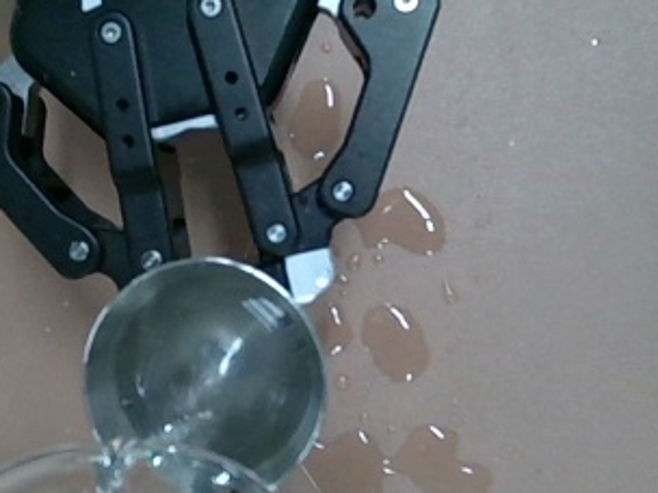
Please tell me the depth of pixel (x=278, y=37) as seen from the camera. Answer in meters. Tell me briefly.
The distance from the camera to pixel (x=278, y=37) is 0.195 meters.
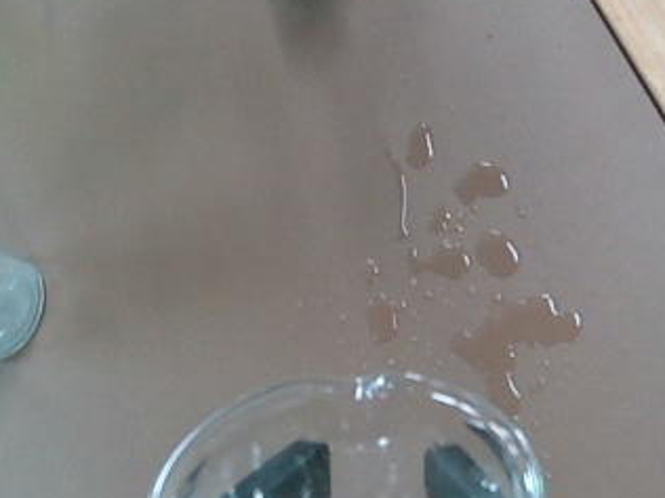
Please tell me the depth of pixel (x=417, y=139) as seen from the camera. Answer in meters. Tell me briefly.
The distance from the camera to pixel (x=417, y=139) is 0.467 meters.
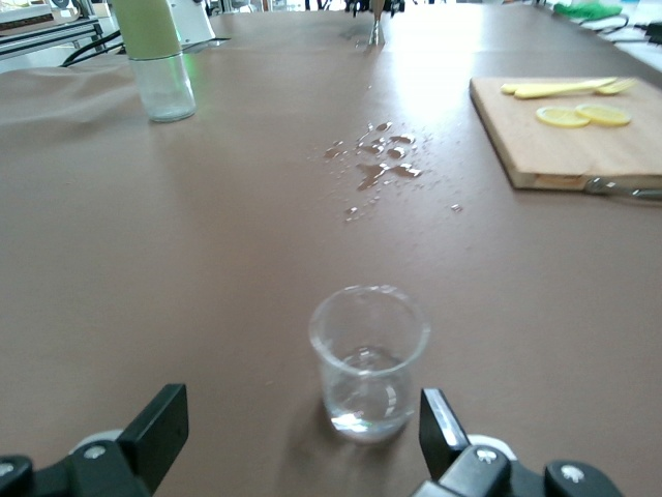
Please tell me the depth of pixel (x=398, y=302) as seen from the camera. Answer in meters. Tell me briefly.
The distance from the camera to pixel (x=398, y=302) is 0.258 meters.
